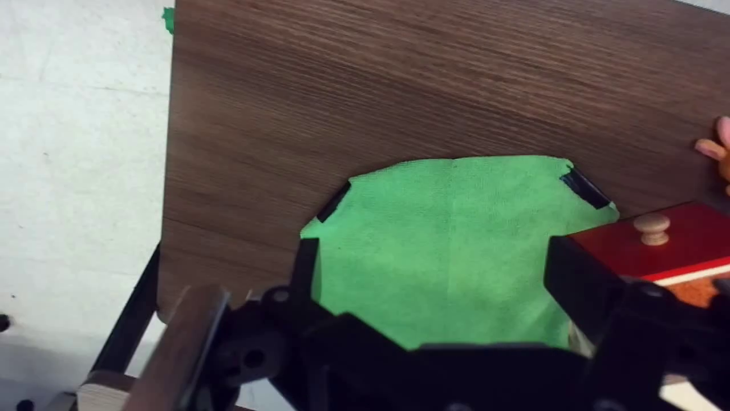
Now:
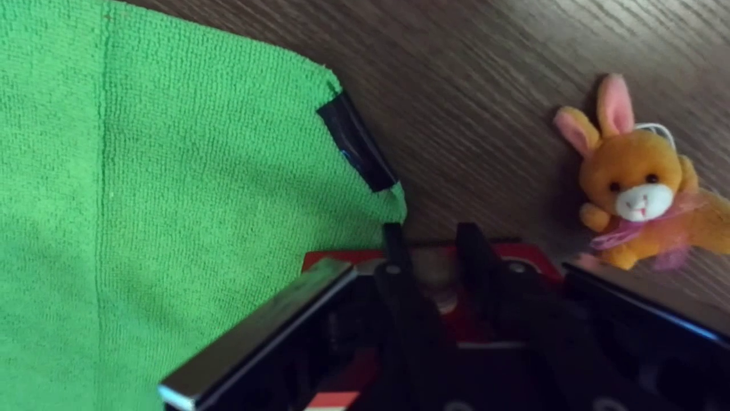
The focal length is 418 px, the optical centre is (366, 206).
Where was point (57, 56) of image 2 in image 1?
[428, 189]
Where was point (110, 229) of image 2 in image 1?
[457, 263]
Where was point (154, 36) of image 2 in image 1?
[475, 168]
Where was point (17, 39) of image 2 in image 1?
[410, 187]
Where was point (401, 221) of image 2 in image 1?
[617, 219]
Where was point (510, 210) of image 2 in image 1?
[679, 198]
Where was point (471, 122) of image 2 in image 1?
[646, 160]
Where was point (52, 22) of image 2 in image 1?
[426, 175]
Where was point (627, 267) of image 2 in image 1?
out of view
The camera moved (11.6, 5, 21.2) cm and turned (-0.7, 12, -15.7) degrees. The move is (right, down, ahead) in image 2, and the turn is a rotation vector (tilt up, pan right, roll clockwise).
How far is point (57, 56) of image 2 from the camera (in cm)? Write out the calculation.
In image 1: (428, 189)
Lens distortion: small
Without the rotation = (428, 189) rotated by (0.7, -12, 15.7) degrees = (344, 189)
Parallax in x = 344 - 57 = 287 px
Pixels from centre = 344 - 366 = -22 px
Depth = (focal length * move right - pixels from centre * move ahead) / parallax = (418 * 11.6 - (-22) * 21.2) / 287 = (4848.8 - (-466.4)) / 287 = 5315.2 / 287 = 18.5 cm
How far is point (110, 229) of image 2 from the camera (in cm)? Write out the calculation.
In image 1: (457, 263)
Lens distortion: small
Without the rotation = (457, 263) rotated by (0.7, -12, 15.7) degrees = (351, 267)
Parallax in x = 351 - 110 = 241 px
Pixels from centre = 351 - 366 = -15 px
Depth = (focal length * move right - pixels from centre * move ahead) / parallax = (418 * 11.6 - (-15) * 21.2) / 241 = (4848.8 - (-318)) / 241 = 5166.8 / 241 = 21.4 cm
